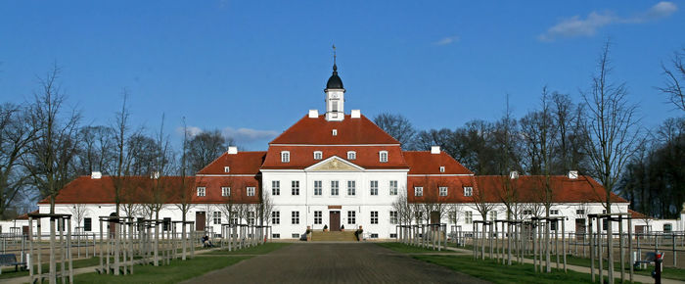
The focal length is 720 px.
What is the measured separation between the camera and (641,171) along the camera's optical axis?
251 feet

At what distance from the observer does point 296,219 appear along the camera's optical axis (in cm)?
7012

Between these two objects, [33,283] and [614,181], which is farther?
[614,181]

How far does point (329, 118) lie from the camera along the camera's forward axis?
2987 inches

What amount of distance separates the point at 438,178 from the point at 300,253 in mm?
34079

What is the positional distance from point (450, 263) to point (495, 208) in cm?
4215

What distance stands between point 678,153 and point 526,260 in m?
32.2

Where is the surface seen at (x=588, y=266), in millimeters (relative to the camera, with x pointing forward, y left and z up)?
(27625, -9399, -4765)

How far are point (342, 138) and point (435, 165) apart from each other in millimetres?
9842

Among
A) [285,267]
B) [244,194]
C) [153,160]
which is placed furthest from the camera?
[244,194]

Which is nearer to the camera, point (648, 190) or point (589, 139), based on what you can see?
point (589, 139)

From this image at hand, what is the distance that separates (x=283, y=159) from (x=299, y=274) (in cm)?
4770

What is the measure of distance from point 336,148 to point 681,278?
167ft

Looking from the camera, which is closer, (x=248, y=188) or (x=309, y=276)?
(x=309, y=276)

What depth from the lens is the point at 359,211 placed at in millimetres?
70188

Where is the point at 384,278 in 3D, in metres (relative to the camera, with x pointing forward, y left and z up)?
(21.91, -1.26, -4.13)

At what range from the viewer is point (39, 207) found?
6888cm

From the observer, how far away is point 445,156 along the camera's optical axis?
247 ft

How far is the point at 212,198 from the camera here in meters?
71.1

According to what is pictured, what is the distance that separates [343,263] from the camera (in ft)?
96.7

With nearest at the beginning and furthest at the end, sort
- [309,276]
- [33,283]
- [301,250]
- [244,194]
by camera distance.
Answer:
[33,283] < [309,276] < [301,250] < [244,194]

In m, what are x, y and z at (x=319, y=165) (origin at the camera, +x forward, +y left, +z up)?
(69.69, 2.22, -2.31)

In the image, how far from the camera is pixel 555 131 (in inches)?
1582
